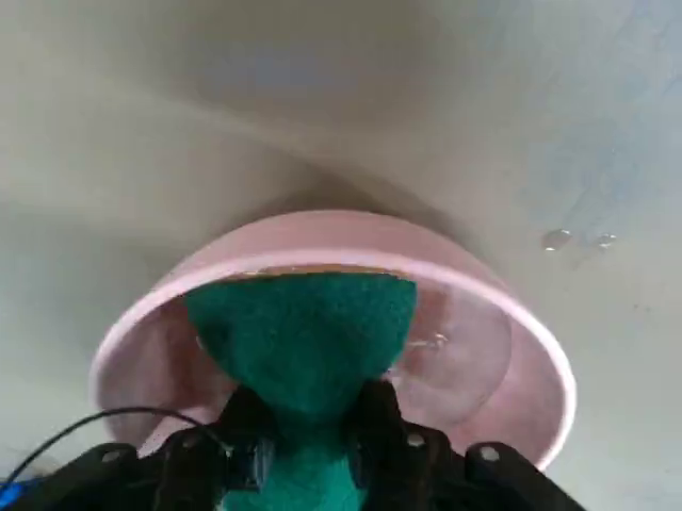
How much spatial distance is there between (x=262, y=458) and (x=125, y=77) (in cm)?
11.3

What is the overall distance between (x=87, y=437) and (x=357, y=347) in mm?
191

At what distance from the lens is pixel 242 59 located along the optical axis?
11.3cm

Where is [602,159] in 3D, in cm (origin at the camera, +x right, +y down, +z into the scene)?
(8.0, -3.1, 12.7)

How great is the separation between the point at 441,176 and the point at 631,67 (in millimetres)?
57

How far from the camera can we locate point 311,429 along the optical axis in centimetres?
12.3

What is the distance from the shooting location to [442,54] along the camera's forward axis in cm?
11.1

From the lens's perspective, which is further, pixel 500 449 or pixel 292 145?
pixel 292 145

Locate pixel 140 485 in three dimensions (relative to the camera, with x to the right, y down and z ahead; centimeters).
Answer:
(-4.6, 5.1, 9.2)

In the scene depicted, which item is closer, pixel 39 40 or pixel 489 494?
pixel 489 494

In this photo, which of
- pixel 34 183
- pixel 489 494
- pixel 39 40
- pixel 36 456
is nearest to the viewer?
pixel 489 494

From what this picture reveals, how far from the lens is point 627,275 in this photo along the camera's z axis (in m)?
0.152

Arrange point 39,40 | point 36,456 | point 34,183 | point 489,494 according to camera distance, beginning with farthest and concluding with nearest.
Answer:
point 36,456, point 34,183, point 39,40, point 489,494

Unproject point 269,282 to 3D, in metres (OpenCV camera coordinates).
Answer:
(-0.022, 0.007, 0.121)

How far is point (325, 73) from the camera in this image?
0.115 meters

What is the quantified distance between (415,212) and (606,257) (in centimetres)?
7.3

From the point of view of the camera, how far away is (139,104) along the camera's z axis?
0.121 m

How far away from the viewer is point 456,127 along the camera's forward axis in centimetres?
12.2

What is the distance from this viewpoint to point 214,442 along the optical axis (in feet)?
0.332

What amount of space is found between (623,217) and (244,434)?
13.8 centimetres

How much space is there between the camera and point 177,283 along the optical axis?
0.324 ft

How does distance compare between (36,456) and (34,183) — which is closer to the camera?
(34,183)

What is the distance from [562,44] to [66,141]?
14.7 cm
